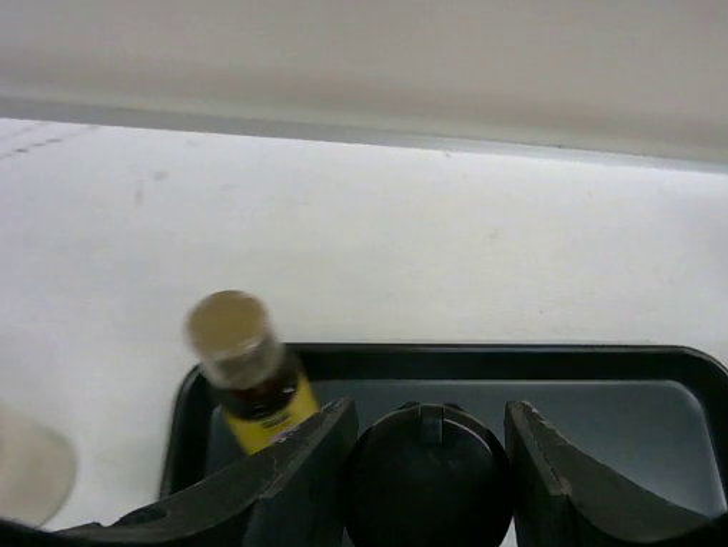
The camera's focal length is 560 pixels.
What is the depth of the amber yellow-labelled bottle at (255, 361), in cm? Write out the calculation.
True size ≈ 3.1 cm
Endpoints: (210, 384), (285, 347)
Apparent size = √((285 - 210)² + (384 - 347)²) = 84 px
Distance = focal length × true size / apparent size = 560 × 3.1 / 84 = 20.7 cm
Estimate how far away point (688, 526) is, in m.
0.068
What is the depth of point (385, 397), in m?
0.348
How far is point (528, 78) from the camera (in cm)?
42.3
